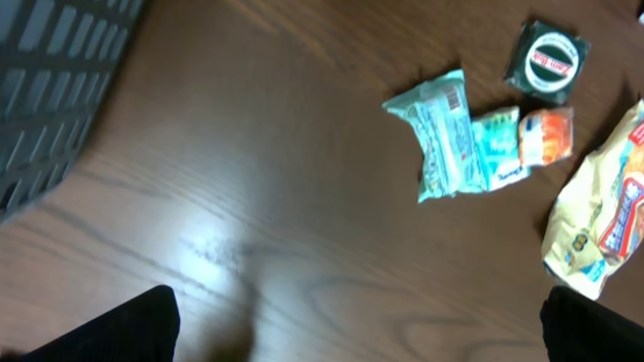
Up/down (gripper camera) from the gripper's centerline to the basket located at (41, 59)	up
the orange packet located at (545, 136) offset from the jaw tips along pointing direction	26.3 centimeters
L/R offset from the jaws to the basket	17.0 centimeters left
fingertip-to-green box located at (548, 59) displacement	18.7 centimeters right, 1.2 centimeters up, 30.9 centimeters forward
estimated depth of the teal packet located at (445, 149)	35.9 centimeters
TCP lateral offset to the snack bag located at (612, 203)	26.9 centimeters right
